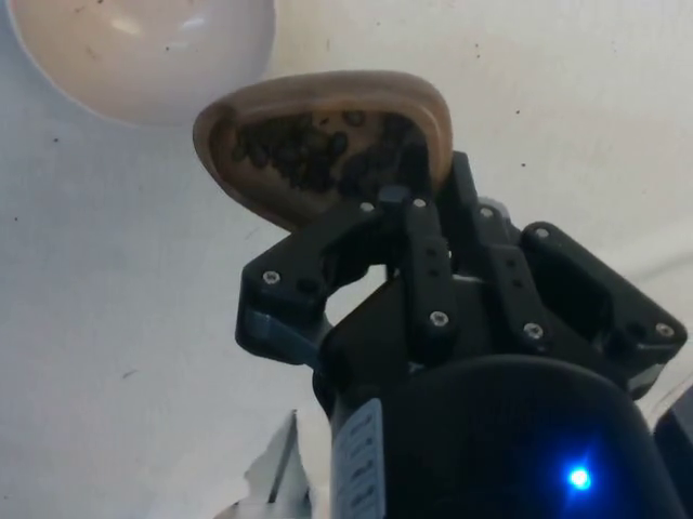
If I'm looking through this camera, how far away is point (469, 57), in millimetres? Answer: Approximately 407 mm.
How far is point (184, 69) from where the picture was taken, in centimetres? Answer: 36.2 cm.
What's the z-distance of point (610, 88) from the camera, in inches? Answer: Close to 17.3 in.
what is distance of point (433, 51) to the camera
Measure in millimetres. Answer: Estimated at 401 mm.
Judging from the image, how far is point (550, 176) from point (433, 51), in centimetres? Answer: The distance is about 14.1 cm.
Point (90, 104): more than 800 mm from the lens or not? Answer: nope
